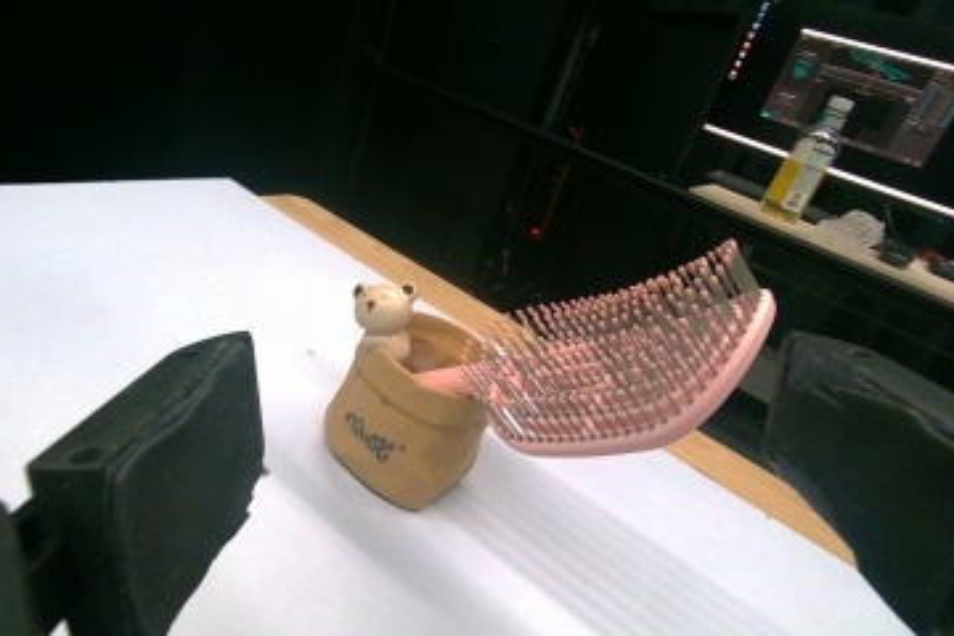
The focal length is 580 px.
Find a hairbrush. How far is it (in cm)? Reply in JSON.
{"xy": [629, 353], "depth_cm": 20.1}
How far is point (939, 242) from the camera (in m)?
1.330
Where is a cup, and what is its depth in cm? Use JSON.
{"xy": [406, 412], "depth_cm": 27.1}
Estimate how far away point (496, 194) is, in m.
1.594
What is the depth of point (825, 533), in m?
0.416
